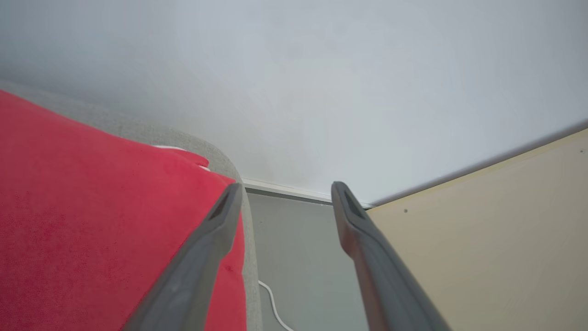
Of point <158, 82> and the red garment near <92, 221>, the more remote from the camera is point <158, 82>.
The distance from the camera to point <471, 104> is 407 mm.
Of point <427, 165> and the pale wall near <322, 83>, the more remote from the camera is point <427, 165>.
In camera coordinates, point <301, 70> has a depth of 301 mm.
Taking depth into account, the red garment near <92, 221> and point <471, 104> are 553 mm apart.
Point <180, 92> has a depth from the camera of 300 mm.
The camera sees point <522, 61> at a depth of 337 mm.
The estimated depth of point <433, 62> from the camera is 318 mm.
